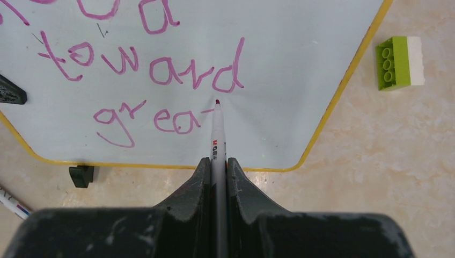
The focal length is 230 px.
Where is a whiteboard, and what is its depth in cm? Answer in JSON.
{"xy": [124, 66], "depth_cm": 17.4}
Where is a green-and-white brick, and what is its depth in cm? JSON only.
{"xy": [398, 52], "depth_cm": 29.0}
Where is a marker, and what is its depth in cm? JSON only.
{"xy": [218, 136], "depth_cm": 15.5}
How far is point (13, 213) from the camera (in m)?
0.27
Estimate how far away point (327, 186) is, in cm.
30.2
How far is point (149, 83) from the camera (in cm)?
18.5
